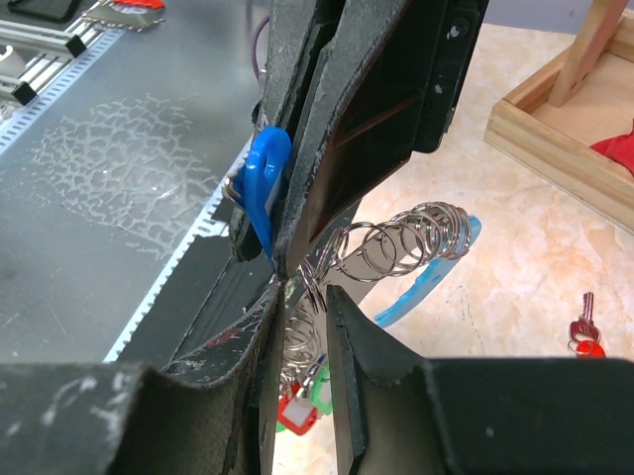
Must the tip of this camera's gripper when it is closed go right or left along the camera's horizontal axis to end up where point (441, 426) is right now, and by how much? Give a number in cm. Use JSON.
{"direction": "right", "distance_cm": 1.7}

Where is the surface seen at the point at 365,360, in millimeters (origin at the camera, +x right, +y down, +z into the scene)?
(10, 24, 79)

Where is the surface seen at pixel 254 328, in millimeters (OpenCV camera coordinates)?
(-16, 22, 98)

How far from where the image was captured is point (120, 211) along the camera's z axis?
46.4cm

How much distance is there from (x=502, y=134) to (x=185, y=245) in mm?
375

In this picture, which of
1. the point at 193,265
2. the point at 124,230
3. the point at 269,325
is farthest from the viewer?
the point at 124,230

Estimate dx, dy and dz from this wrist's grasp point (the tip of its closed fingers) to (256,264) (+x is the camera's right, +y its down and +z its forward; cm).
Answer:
(-6.0, 0.5, 26.2)

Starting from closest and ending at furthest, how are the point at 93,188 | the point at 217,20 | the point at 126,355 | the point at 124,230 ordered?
the point at 126,355
the point at 124,230
the point at 93,188
the point at 217,20

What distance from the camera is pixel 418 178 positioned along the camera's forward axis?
0.44 metres

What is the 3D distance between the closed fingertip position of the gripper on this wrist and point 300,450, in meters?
0.23

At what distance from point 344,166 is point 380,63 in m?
0.03

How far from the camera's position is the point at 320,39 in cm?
9.7

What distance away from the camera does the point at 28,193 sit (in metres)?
0.50

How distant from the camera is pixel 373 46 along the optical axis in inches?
3.58

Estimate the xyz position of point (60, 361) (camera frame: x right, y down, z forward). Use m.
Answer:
(-0.254, 0.120, 0.381)

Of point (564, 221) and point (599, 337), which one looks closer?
point (599, 337)

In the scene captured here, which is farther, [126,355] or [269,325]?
[126,355]

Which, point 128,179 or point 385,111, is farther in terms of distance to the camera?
point 128,179

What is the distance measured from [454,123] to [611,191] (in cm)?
18.6

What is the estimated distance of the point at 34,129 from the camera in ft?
1.83

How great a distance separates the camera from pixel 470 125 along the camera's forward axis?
1.553 ft

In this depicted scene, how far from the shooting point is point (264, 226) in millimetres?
90

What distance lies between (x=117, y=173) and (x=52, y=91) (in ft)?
0.79

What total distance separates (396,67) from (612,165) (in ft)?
1.13

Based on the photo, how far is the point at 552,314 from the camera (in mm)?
351

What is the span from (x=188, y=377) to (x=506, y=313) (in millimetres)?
376

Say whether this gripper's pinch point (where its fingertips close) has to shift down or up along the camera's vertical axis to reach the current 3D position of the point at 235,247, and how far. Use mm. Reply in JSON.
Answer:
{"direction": "up", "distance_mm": 18}
